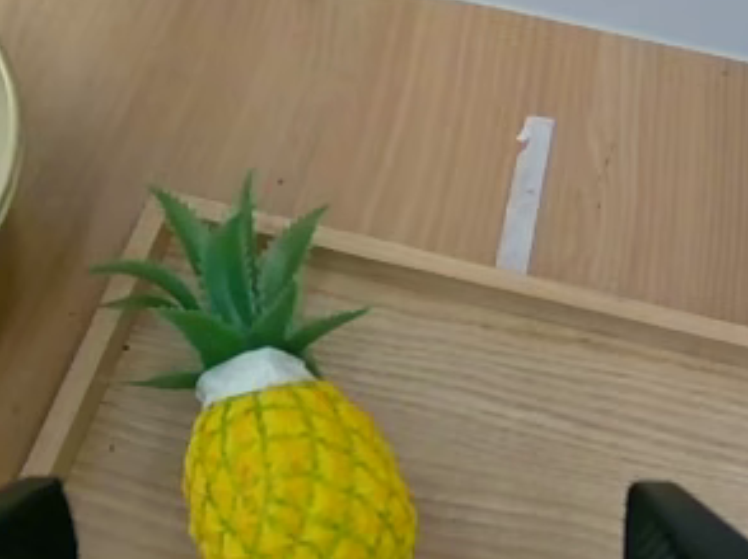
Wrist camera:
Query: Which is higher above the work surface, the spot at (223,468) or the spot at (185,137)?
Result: the spot at (223,468)
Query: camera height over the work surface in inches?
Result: approx. 12.5 inches
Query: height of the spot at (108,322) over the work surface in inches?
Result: approx. 0.9 inches
